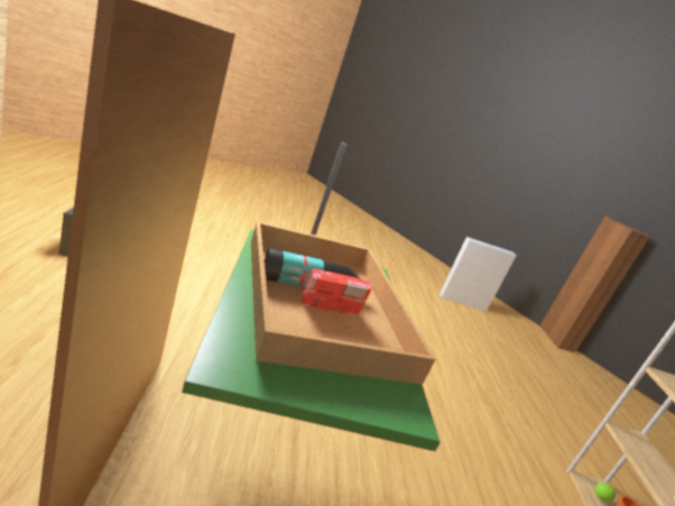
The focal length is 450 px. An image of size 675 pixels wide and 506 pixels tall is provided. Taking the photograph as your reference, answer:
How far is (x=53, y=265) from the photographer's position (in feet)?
6.99

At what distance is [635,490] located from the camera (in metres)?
2.03

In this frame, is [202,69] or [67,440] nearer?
[67,440]

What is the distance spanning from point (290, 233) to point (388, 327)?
45.3 cm

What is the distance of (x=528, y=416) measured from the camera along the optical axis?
90.35 inches

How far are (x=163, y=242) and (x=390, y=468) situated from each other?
1.17 metres

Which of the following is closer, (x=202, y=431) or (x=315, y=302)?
(x=315, y=302)

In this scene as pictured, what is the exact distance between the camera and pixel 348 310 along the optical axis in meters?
1.23

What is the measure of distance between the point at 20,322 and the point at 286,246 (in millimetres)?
1113

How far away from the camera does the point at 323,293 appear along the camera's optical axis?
118.0 centimetres

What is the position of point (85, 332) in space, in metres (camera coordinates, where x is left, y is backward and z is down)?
(0.458, -0.822, 0.145)

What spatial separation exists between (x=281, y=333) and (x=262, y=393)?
123 mm

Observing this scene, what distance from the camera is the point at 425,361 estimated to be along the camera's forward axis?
1.02m

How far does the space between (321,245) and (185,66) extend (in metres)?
0.71

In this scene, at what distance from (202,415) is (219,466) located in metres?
0.22

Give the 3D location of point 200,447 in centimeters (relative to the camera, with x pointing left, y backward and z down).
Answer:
(45.6, -148.9, 64.5)

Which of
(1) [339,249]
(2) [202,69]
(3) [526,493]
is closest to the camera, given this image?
(2) [202,69]

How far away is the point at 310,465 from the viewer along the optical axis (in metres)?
1.57

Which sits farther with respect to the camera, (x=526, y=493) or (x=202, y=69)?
(x=526, y=493)

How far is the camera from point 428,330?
2805 millimetres

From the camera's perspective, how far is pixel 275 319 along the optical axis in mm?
1088

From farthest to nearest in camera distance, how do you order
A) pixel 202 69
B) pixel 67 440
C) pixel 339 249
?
pixel 339 249 > pixel 202 69 > pixel 67 440

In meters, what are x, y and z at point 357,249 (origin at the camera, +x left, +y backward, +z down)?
(-0.068, -1.531, -0.011)
